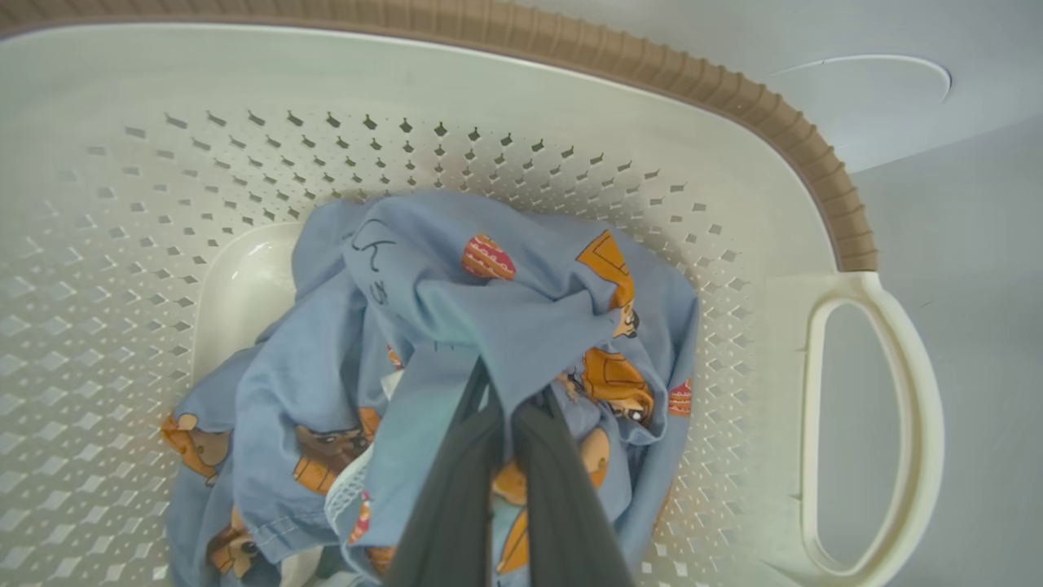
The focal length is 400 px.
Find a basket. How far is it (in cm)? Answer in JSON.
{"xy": [190, 129], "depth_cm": 12.3}
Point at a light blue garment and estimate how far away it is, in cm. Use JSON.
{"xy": [451, 302], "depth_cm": 9.9}
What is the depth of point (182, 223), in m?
0.160
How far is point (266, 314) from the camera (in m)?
0.199
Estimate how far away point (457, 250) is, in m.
0.125
